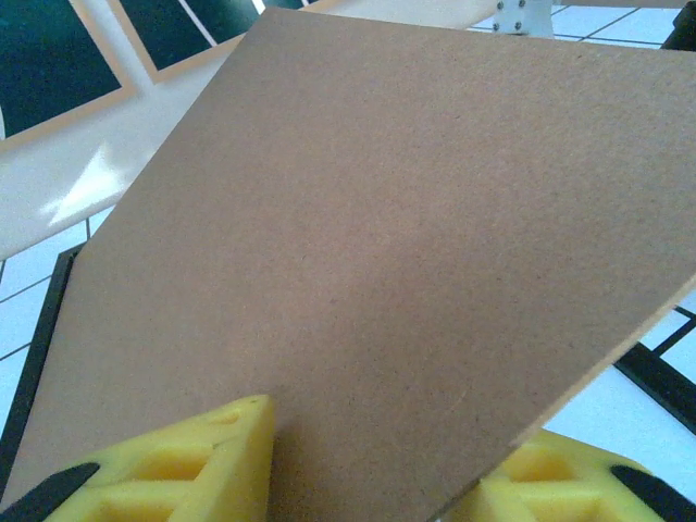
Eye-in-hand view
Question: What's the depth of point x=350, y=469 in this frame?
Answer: 8.2 cm

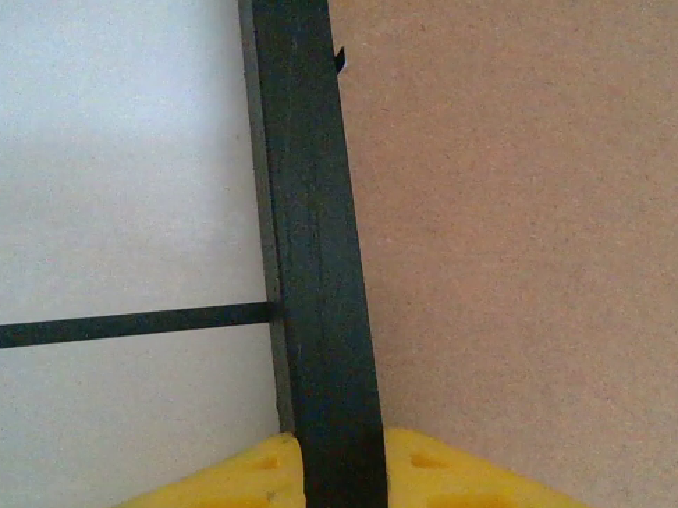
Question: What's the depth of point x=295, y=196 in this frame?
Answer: 9.9 cm

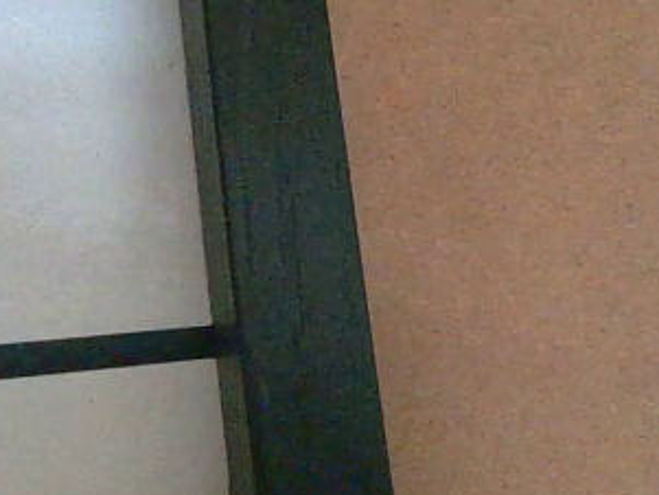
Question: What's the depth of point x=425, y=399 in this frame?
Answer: 11.1 cm

